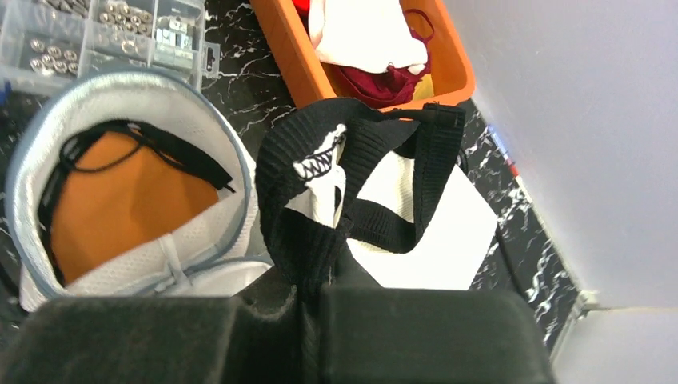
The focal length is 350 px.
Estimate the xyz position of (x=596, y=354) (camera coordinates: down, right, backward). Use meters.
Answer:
(0.291, 0.471, -0.630)

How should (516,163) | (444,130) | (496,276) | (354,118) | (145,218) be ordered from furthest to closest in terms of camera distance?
(516,163) > (496,276) > (145,218) > (444,130) > (354,118)

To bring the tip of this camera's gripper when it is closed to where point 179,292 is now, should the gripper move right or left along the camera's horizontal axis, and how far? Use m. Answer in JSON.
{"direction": "left", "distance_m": 0.115}

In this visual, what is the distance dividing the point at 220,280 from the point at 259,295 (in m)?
0.231

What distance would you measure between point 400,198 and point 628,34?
576mm

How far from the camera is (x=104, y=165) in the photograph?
0.254 meters

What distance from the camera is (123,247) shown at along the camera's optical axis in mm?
286

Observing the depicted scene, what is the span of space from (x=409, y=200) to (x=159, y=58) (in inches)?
13.35

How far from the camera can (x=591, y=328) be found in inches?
27.08

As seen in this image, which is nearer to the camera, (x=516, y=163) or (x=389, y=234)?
(x=389, y=234)

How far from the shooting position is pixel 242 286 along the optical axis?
305 mm

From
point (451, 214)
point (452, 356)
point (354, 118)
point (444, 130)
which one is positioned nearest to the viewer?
point (452, 356)

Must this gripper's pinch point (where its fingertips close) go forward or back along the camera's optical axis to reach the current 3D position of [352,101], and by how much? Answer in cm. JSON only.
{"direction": "back", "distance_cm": 2.9}

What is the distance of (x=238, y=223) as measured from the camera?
266 millimetres

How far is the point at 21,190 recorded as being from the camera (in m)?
0.190

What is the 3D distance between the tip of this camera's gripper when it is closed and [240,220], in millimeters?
135

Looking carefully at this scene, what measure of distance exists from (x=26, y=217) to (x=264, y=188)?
18.1cm

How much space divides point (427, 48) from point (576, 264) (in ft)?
1.847

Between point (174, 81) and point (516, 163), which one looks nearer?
point (174, 81)

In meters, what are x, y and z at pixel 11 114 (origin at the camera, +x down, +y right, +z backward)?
(-0.070, -0.284, -0.297)

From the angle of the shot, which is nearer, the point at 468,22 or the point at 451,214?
the point at 451,214

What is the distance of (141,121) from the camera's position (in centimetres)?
27.6

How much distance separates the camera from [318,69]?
352 millimetres

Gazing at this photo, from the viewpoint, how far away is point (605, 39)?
52.5 centimetres

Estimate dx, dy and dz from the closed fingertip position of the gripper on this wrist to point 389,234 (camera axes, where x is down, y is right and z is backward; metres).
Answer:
(0.000, 0.031, -0.011)

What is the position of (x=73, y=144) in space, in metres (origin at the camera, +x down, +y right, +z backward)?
(-0.035, -0.183, -0.235)

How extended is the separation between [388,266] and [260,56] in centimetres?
37.6
